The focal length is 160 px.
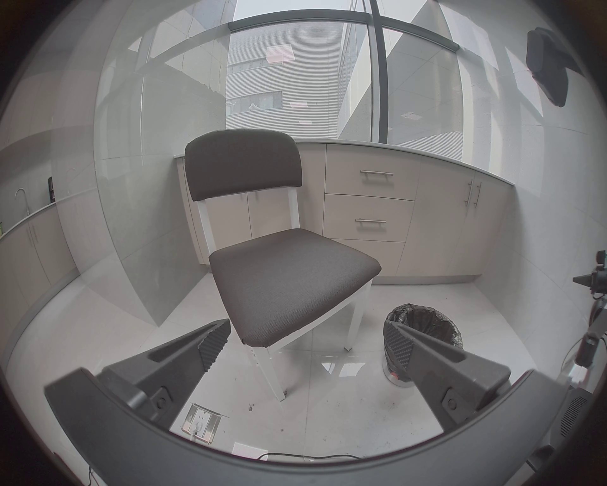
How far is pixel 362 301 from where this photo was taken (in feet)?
1.561

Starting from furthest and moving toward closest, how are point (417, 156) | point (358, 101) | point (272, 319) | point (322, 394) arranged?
1. point (358, 101)
2. point (417, 156)
3. point (322, 394)
4. point (272, 319)

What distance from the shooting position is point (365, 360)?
1.820ft

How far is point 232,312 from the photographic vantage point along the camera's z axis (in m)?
0.260

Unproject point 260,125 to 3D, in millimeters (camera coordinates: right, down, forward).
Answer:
(-323, -888, 1026)

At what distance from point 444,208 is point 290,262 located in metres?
0.847

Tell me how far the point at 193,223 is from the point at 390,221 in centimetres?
107.6

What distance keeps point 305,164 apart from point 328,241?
1.247 feet

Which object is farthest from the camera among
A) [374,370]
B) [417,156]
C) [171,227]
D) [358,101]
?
[358,101]

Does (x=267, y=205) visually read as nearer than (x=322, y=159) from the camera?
No

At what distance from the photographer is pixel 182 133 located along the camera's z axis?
664mm

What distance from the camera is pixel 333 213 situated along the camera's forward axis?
0.761 m

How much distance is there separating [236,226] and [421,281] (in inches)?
48.04

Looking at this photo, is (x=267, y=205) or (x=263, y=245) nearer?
(x=263, y=245)

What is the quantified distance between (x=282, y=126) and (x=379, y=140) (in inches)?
26.94

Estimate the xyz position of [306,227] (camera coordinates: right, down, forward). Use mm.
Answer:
(15, -86, 809)

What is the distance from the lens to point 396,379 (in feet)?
1.432

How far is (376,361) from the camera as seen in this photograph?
54.5cm

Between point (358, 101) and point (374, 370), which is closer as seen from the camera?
point (374, 370)

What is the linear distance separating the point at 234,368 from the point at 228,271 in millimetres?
454

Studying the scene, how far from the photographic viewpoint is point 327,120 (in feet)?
3.187

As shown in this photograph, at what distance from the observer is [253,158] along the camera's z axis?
1.518ft

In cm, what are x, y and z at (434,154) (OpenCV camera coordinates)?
(62.4, -42.8, 58.2)
